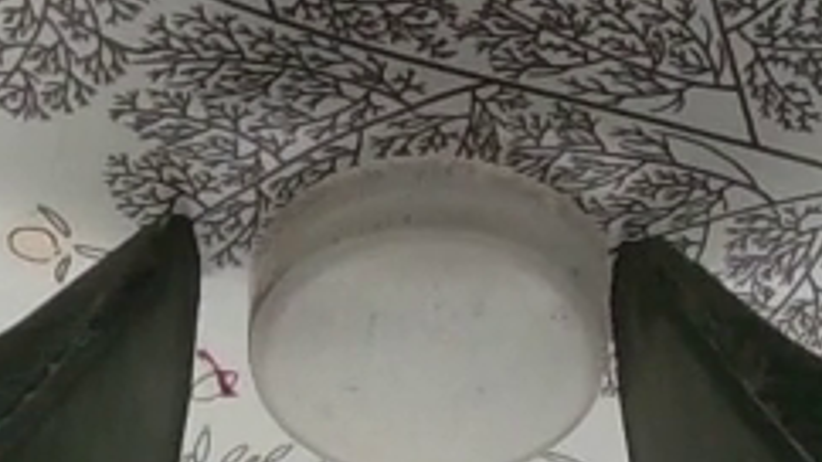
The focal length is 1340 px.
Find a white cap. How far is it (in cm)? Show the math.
Location: (429, 293)
Edge pixels: (253, 319), (606, 319)
Size in the image = 606 - 253 = 353 px
Real size ≈ 3.8 cm
Depth = focal length × real size / size in the image = 1340 × 3.8 / 353 = 14.4 cm
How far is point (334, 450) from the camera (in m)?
0.148
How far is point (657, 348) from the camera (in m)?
0.121
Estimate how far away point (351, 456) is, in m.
0.148
